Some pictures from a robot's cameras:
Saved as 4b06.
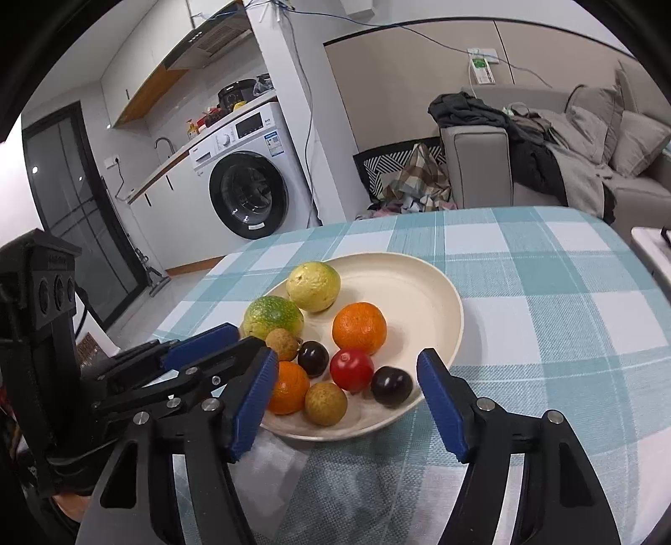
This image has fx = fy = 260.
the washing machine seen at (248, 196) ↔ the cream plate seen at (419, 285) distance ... 1.383 m.
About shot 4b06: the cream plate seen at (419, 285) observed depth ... 0.226 m.
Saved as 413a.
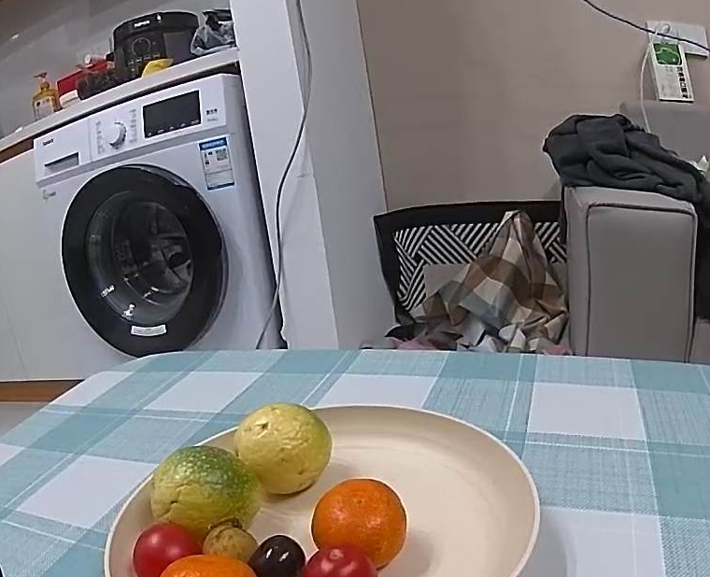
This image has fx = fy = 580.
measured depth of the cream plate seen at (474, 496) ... 0.262 m.
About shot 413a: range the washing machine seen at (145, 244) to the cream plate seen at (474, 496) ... 1.405 m.
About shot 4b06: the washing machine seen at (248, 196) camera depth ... 1.332 m.
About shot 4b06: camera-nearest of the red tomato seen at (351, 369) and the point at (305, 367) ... The red tomato seen at (351, 369).
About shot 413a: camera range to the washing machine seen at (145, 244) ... 1.499 m.
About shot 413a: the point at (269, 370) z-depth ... 0.481 m.
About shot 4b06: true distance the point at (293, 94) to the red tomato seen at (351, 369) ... 1.128 m.
